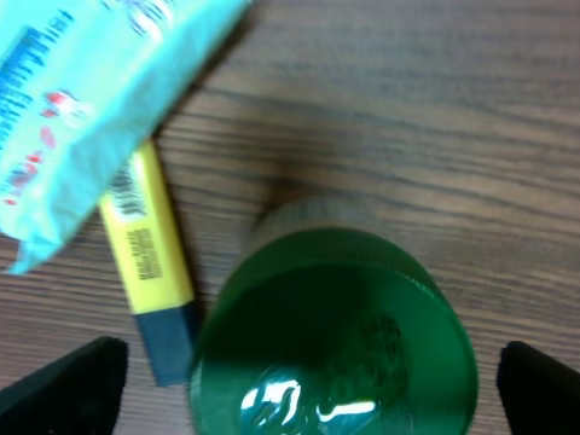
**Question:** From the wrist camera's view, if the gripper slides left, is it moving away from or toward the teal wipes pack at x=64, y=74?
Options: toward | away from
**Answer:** toward

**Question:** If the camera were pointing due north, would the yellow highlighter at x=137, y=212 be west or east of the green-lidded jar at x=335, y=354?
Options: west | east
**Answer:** west

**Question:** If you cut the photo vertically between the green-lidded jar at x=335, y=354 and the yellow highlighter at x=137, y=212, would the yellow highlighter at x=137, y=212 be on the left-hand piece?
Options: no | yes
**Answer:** yes

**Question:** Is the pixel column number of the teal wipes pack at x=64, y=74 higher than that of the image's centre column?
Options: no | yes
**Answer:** no

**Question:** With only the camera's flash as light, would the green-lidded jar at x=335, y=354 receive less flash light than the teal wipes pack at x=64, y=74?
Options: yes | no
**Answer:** no

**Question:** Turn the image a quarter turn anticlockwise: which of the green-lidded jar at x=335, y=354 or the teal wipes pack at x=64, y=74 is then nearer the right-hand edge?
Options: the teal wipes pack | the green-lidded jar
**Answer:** the green-lidded jar

